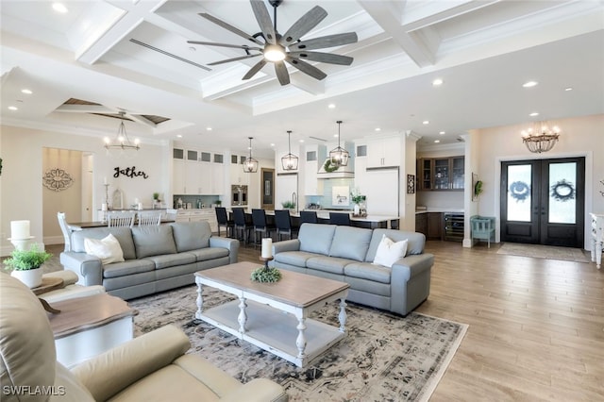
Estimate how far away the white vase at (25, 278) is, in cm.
224.6
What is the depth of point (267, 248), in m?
2.994
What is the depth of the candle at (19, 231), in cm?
232.6
